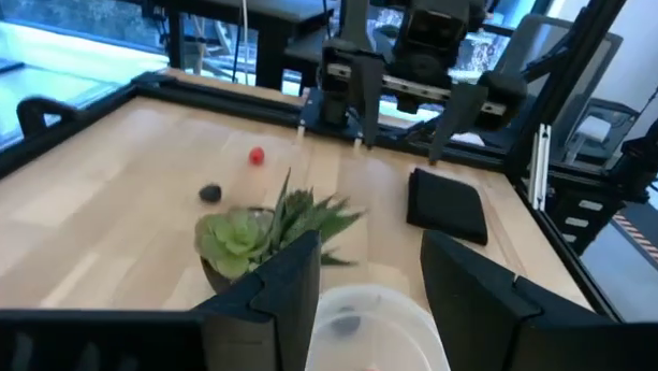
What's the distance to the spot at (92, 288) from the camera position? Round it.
31cm
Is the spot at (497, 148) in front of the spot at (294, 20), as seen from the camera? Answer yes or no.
yes
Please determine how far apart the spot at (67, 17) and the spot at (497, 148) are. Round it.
380cm
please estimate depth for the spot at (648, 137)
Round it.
61cm
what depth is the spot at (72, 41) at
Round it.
323cm
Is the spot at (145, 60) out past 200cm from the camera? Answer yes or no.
yes
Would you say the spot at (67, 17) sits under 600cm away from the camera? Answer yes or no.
yes
